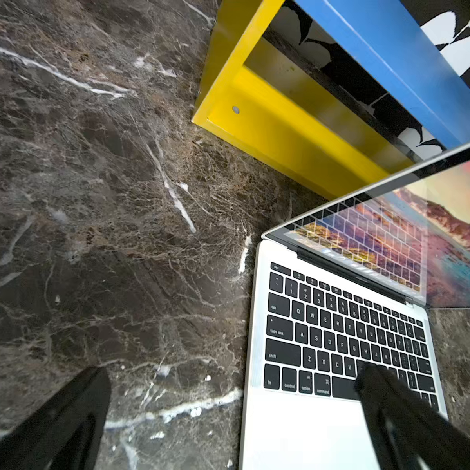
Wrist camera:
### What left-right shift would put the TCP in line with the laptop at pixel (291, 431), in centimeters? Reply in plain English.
Just about 4.6 cm to the right.

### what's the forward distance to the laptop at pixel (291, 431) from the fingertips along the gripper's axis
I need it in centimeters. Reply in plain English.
Still 5.5 cm.

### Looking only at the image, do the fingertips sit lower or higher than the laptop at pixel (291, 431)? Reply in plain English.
The fingertips are higher in the image.

